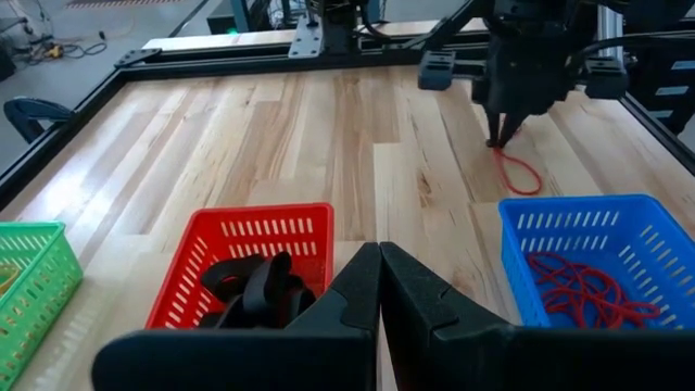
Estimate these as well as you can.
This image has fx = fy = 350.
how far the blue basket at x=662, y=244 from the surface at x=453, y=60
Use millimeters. ~234 millimeters.
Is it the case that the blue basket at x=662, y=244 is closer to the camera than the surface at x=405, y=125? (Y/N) Y.
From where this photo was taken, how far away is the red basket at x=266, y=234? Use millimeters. ~289 millimeters.
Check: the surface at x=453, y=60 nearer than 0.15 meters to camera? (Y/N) N.
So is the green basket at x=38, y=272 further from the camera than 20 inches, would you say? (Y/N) N.
